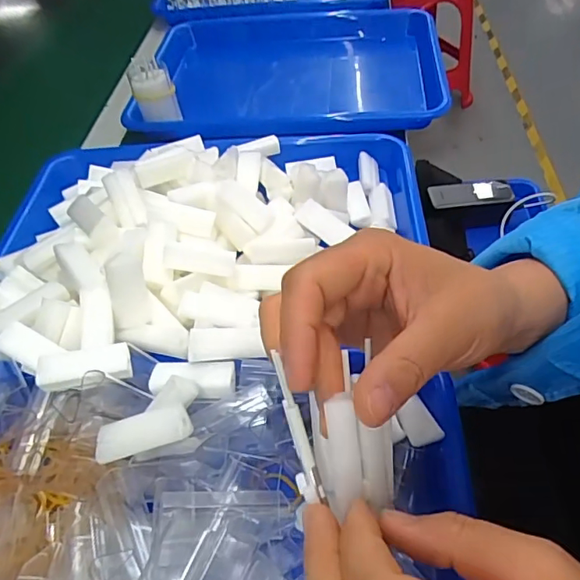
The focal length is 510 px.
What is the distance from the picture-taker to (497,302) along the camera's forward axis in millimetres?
213

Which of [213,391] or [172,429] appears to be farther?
[213,391]

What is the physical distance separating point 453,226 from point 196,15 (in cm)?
47.4

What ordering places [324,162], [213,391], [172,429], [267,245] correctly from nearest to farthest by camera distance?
[172,429]
[213,391]
[267,245]
[324,162]

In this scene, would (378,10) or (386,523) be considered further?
(378,10)

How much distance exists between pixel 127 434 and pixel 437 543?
0.16 m

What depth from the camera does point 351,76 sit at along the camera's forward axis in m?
0.59

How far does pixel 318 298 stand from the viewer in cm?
19.3

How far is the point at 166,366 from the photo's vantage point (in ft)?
0.96

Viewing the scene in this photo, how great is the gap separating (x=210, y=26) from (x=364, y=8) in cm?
20.1

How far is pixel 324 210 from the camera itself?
38.2cm

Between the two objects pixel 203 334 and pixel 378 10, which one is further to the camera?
pixel 378 10

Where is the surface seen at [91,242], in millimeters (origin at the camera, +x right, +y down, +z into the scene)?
(-130, -31, 345)

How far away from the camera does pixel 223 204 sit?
0.37 metres

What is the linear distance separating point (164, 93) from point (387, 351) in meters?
0.43

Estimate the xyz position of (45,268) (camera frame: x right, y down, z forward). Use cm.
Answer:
(-17.2, -1.5, 37.3)

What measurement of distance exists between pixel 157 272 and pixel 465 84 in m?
1.92

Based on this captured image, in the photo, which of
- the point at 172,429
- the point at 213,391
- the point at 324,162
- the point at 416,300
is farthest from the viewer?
the point at 324,162

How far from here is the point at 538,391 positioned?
0.916ft

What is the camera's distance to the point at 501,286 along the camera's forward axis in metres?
0.22

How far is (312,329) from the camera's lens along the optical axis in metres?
0.19

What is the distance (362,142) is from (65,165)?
0.27 metres

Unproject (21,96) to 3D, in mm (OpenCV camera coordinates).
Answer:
(-784, -567, 1568)
